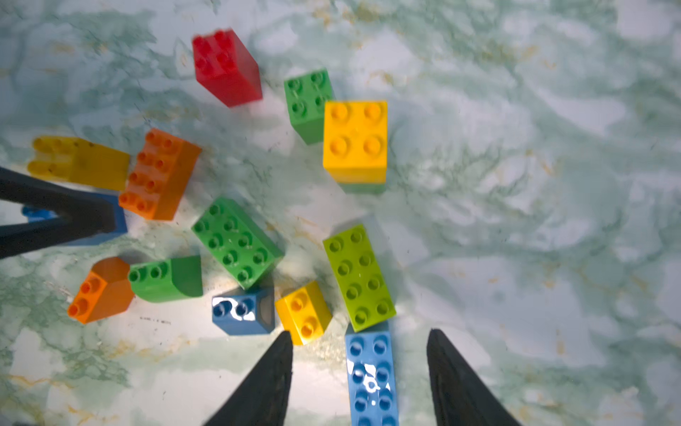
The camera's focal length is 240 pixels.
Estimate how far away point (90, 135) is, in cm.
21.6
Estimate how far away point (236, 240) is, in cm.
17.5
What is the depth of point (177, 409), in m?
0.185
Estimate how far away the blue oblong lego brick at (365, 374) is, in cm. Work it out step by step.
True span ≈ 3.0 cm
Edge pixels: (347, 376), (393, 373)
Span in the image = √((393 - 347)² + (376 - 373)²) = 46 px
Depth = focal length × true span / span in the image = 240 × 3.0 / 46 = 15.7 cm
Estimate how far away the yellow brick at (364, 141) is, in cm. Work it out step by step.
True span ≈ 3.1 cm
Edge pixels: (323, 141), (387, 142)
Span in the image = √((387 - 323)² + (142 - 141)²) = 64 px
Depth = focal length × true span / span in the image = 240 × 3.1 / 64 = 11.6 cm
